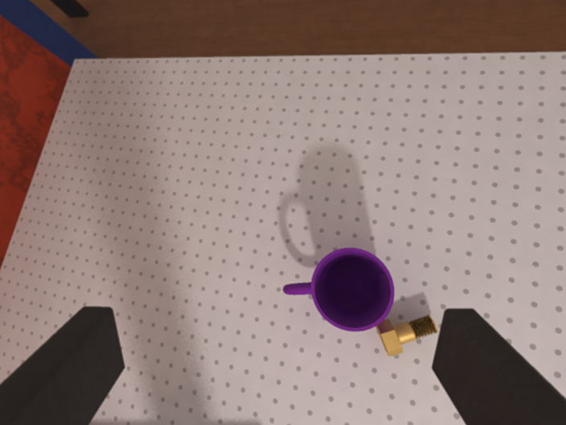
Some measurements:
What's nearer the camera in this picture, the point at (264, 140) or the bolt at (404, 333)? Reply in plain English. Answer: Out of the point at (264, 140) and the bolt at (404, 333), closest to the camera is the bolt at (404, 333).
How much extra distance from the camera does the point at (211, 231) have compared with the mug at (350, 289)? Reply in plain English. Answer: The additional distance from the camera to the point at (211, 231), beyond the mug at (350, 289), is 65 millimeters.
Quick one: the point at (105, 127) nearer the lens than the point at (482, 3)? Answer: yes
